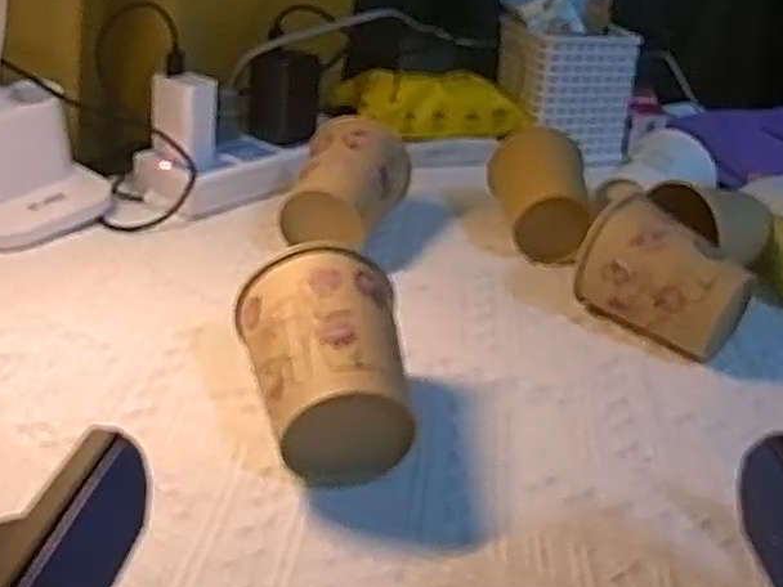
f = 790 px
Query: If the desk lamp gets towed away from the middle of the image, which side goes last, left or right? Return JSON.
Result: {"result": "right"}
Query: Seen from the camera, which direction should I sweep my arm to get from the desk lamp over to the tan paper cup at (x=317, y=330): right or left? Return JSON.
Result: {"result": "right"}
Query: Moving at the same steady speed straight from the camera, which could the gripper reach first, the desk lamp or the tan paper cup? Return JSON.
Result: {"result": "the tan paper cup"}
